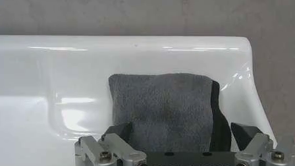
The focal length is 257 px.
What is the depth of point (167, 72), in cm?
27.0
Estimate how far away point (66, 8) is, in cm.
26.0
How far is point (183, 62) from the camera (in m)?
0.272
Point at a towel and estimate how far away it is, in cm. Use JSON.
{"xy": [162, 104], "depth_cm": 22.4}
